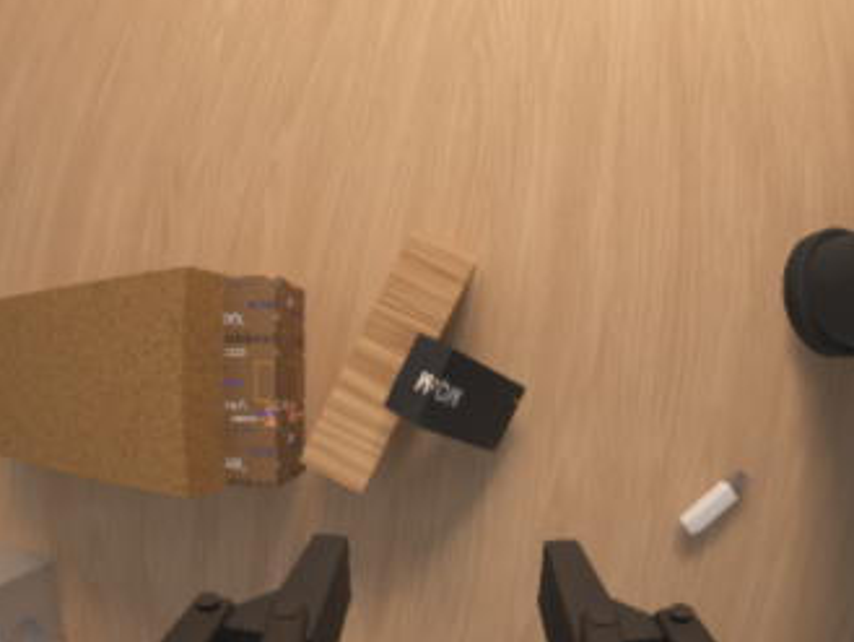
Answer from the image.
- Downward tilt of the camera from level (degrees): 84 degrees
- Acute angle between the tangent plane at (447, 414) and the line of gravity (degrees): 41 degrees
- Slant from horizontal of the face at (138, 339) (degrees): 17 degrees
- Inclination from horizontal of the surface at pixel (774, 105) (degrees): 0 degrees
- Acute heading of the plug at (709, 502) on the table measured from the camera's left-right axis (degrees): 36 degrees
